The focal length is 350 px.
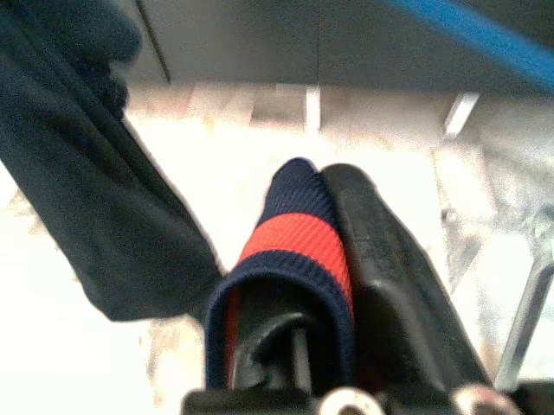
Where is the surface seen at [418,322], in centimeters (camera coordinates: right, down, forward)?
(2.9, 2.5, 7.2)

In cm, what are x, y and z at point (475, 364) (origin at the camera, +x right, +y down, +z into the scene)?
(3.9, 3.2, 6.8)

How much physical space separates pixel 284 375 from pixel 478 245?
0.881 m

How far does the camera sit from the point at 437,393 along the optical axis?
0.058m

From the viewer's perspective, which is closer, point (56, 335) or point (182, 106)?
point (56, 335)

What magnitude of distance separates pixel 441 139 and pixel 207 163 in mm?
676

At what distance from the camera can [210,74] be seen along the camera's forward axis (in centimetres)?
86.4

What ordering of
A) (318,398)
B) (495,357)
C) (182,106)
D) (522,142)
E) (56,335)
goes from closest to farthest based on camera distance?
(318,398)
(495,357)
(56,335)
(522,142)
(182,106)

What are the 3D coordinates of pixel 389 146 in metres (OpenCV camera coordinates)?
(0.316, -0.156, 0.996)

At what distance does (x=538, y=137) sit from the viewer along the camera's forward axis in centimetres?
96.0

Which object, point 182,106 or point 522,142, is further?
point 182,106

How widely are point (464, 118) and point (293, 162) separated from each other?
99.7 centimetres

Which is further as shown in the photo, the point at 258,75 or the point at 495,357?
the point at 258,75

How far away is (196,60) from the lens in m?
0.839

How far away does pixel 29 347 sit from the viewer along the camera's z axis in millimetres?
777

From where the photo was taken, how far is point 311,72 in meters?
0.802

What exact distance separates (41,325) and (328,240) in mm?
967

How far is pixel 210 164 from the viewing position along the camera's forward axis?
40.11 inches

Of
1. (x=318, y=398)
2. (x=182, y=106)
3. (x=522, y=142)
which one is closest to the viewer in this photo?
(x=318, y=398)

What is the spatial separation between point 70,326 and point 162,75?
2.104 feet

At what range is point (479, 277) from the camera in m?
0.769

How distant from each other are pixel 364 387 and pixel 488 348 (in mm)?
770

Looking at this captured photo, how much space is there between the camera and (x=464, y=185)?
0.904 m
